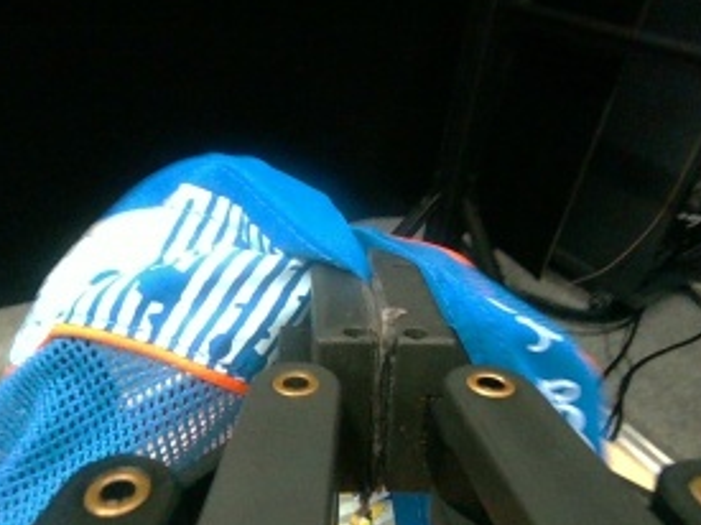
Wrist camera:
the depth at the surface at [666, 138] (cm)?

121.6 cm

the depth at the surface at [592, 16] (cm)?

118.9 cm

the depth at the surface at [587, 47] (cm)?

121.3 cm

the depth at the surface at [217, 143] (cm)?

119.0 cm

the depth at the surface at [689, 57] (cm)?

97.4 cm

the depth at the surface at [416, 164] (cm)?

149.2 cm

